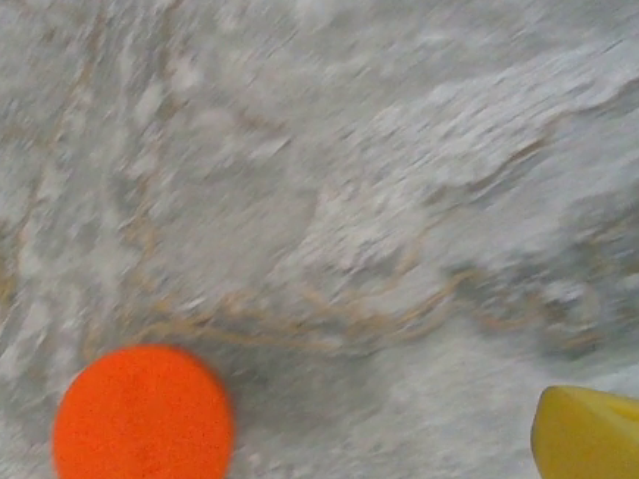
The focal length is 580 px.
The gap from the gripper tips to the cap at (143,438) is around 76 mm.
